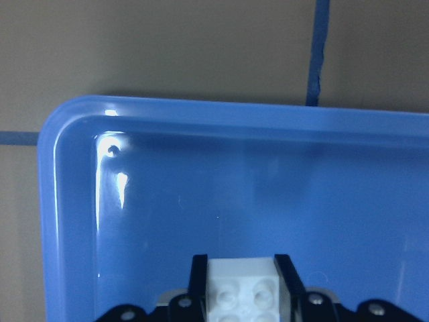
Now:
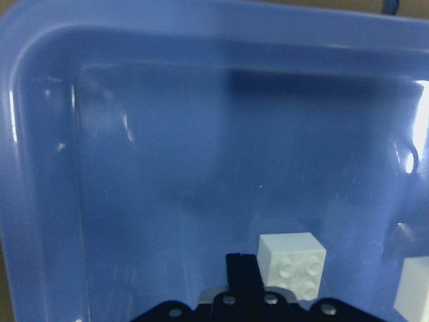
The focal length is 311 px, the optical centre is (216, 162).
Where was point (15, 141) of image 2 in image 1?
[53, 179]
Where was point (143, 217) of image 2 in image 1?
[135, 232]
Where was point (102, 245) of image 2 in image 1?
[107, 249]
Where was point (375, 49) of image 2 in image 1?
[280, 127]
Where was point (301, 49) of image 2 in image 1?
[229, 127]
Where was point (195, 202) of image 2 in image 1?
[171, 225]
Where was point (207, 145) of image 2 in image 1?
[179, 185]
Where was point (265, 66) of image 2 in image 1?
[217, 133]
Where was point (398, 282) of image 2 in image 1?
hidden
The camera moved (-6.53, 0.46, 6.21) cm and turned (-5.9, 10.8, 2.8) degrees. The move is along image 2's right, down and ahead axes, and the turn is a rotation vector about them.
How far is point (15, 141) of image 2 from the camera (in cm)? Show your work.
Same point in image 1: (53, 179)
Lens distortion: small
Corrected for the turn = (53, 179) rotated by (5.9, -10.8, -2.8) degrees = (-30, 158)
Shift in x = -30 − 15 = -45 px
Pixels from centre = -30 − 216 = -246 px
Depth = (focal length × move right − pixels from centre × move ahead) / shift = (311 × (-6.53) − (-246) × 6.21) / (-45) = (-2030.83 − (-1527.66)) / (-45) = -503.17 / (-45) = 11.2 cm
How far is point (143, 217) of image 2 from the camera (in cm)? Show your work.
Same point in image 1: (135, 232)
Lens distortion: small
Corrected for the turn = (135, 232) rotated by (5.9, -10.8, -2.8) degrees = (74, 208)
Shift in x = 74 − 143 = -69 px
Pixels from centre = 74 − 216 = -142 px
Depth = (focal length × move right − pixels from centre × move ahead) / shift = (311 × (-6.53) − (-142) × 6.21) / (-69) = (-2030.83 − (-881.82)) / (-69) = -1149.01 / (-69) = 16.7 cm
